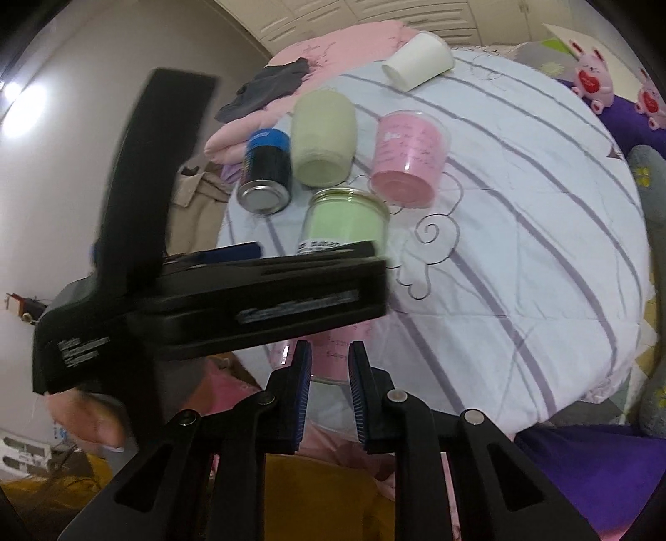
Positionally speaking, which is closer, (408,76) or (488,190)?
(488,190)

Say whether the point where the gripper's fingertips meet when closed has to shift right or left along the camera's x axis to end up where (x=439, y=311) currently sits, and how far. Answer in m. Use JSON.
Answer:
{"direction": "right", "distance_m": 0.079}

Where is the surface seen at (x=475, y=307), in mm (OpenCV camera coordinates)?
(102, 16, 159)

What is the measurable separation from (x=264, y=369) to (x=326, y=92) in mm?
307

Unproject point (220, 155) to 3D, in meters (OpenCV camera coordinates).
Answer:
(-0.531, -0.642, 1.072)

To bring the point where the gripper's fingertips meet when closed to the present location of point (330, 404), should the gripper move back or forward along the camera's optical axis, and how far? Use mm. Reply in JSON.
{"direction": "forward", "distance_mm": 63}

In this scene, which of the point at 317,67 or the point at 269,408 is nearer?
the point at 269,408

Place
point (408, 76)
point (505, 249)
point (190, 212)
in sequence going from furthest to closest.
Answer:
point (190, 212) > point (408, 76) > point (505, 249)

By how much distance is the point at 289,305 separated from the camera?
7.1cm

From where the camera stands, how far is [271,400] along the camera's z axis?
0.08 metres

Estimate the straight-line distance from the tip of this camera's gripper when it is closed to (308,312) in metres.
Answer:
0.06

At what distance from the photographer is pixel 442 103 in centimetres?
22.8

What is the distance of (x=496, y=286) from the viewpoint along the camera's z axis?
15.4 centimetres

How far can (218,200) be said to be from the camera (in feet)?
2.84

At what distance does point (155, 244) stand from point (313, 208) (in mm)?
136

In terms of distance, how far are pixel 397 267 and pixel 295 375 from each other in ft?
0.45

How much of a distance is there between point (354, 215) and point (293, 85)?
946 mm

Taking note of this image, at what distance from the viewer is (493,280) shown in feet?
0.51

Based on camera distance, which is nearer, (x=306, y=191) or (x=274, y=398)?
(x=274, y=398)

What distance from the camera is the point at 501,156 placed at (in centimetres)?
17.5

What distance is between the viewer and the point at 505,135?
17.6 centimetres

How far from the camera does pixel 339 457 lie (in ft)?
1.07

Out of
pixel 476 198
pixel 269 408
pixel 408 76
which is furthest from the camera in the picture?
pixel 408 76

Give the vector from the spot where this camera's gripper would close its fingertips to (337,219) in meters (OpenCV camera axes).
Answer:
(0.005, -0.080, 0.041)

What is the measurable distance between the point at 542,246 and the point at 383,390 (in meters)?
0.16

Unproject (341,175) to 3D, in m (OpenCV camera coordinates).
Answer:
(0.013, -0.114, 0.250)

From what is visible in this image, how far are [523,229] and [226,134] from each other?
1.17 metres
